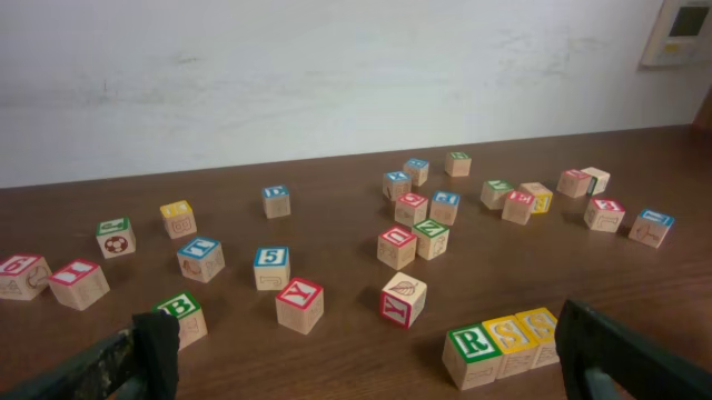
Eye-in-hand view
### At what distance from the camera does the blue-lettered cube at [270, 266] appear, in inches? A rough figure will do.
13 in

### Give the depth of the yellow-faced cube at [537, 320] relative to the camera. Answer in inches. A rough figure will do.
11 in

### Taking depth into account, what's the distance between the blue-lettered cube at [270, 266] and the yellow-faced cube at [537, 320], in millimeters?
233 mm

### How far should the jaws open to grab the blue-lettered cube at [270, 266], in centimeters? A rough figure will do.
3 cm

